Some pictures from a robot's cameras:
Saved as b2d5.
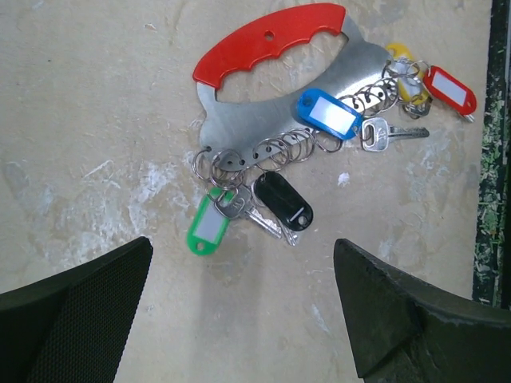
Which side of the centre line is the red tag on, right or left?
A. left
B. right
B.
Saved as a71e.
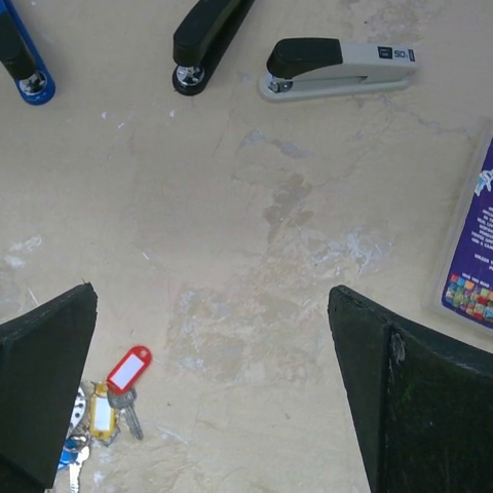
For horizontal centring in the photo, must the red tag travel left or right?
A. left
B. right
B.
